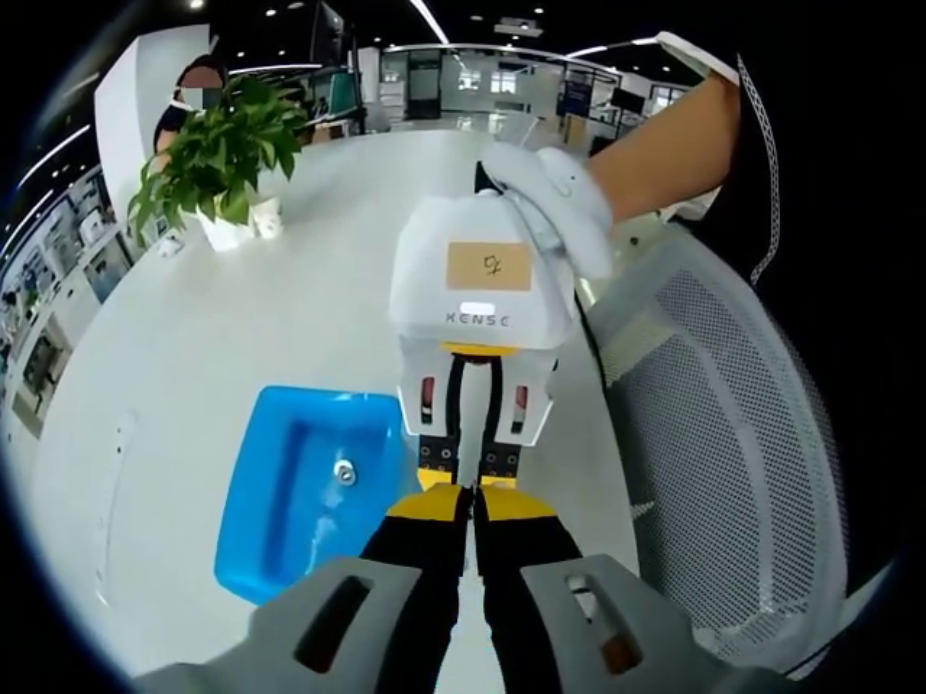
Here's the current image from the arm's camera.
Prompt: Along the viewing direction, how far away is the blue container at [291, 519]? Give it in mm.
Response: Approximately 183 millimeters.

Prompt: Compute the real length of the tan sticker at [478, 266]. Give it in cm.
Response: close to 2.5 centimeters

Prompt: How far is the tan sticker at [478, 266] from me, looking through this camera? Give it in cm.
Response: Somewhere near 9.0 centimeters.

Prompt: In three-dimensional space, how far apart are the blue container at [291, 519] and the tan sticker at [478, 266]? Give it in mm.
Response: ~233 millimeters

